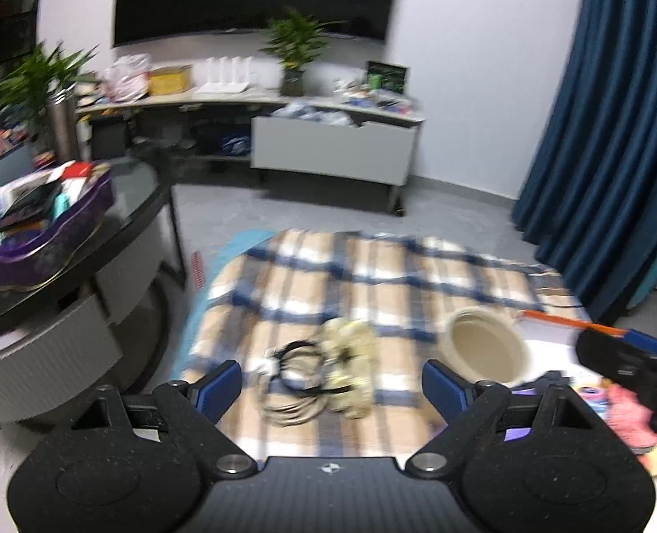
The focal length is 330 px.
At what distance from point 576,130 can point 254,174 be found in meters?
1.550

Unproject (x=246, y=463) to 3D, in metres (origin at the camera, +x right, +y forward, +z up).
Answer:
(-0.017, 0.058, -0.040)

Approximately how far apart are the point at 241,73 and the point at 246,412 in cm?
152.5

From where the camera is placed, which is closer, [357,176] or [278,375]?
[278,375]

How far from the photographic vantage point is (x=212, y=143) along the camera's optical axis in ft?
4.361

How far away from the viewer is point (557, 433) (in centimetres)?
5.7

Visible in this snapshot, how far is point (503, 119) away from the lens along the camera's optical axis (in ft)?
4.639

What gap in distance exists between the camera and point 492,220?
1571 mm

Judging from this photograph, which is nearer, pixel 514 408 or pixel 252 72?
pixel 514 408

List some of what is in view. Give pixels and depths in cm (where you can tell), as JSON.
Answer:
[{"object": "cream cylindrical pot", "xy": [485, 353], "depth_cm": 27.9}, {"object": "beige-and-blue plaid cloth", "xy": [379, 280], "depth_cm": 45.5}, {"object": "coiled grey cable", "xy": [292, 388]}]

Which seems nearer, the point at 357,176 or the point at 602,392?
the point at 602,392

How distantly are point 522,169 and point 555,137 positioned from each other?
1.227 ft

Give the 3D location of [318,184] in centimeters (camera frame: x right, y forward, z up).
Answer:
(-4.8, 156.2, 39.4)

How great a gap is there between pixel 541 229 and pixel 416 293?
1344mm

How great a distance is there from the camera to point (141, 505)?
0.129 feet

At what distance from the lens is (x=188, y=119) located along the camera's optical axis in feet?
4.074

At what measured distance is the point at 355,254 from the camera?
0.479m

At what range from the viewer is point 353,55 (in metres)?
1.301
